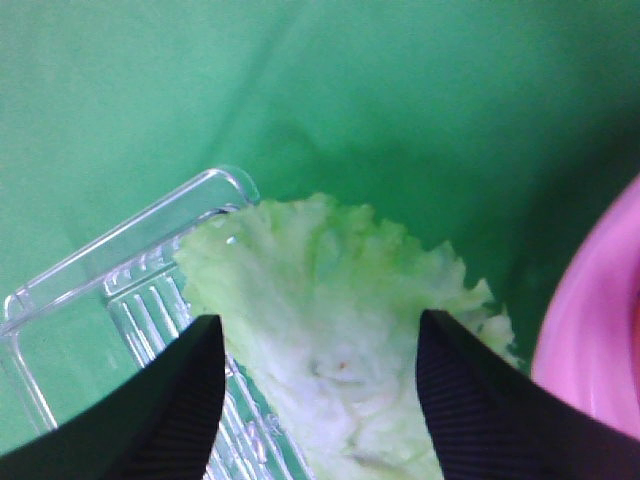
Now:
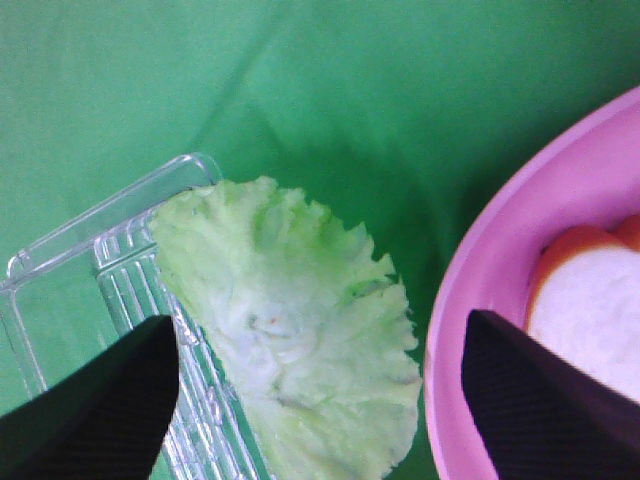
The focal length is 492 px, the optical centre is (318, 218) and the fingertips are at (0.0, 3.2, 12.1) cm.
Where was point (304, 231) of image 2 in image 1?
[374, 256]
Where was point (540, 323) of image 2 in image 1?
out of view
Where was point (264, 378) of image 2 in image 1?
[336, 433]
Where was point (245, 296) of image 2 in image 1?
[304, 337]
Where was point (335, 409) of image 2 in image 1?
[428, 467]
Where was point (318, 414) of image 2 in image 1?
[407, 474]
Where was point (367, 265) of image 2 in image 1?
[458, 293]
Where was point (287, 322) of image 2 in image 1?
[360, 366]
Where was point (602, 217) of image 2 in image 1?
out of view
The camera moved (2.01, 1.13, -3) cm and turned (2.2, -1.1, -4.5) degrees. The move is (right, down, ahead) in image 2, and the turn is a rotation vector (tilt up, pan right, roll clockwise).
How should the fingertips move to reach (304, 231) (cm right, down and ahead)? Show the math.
Match in image 1: (374, 256)
Lens distortion: small
Without the rotation = (374, 256) rotated by (-2.2, 1.1, 4.5) degrees = (380, 280)
Parallax in x = 380 - 304 = 76 px
Pixels from centre = 380 - 318 = 62 px
Depth = (focal length · move right - pixels from centre · move ahead) / parallax = (492 · 2.01 - 62 · (-3)) / 76 = (988.92 - (-186)) / 76 = 1174.92 / 76 = 15.5 cm
Right of the camera = (x - centre x) · depth / focal length = (304 - 318) · 15.5 / 492 = -0.4 cm
Down from the camera = (y - centre y) · depth / focal length = (231 - 218) · 15.5 / 492 = 0.4 cm
Offset = (right, down, depth) - fingertips = (-0.4, 0.4, 15.5) - (0.0, 3.2, 12.1) = (-0.4, -2.8, 3.4) cm
Between the fingers? no
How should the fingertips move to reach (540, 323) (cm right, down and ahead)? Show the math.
Match in image 1: out of view, so can't triangulate
Estimated depth ≈ 15.1 cm
Right of the camera = (x - centre x) · depth / focal length = (540 - 318) · 15.1 / 492 = 6.8 cm
Down from the camera = (y - centre y) · depth / focal length = (323 - 218) · 15.1 / 492 = 3.2 cm
Offset = (right, down, depth) - fingertips = (6.8, 3.2, 15.1) - (0.0, 3.2, 12.1) = (6.8, 0.0, 3.0) cm
Between the fingers? no
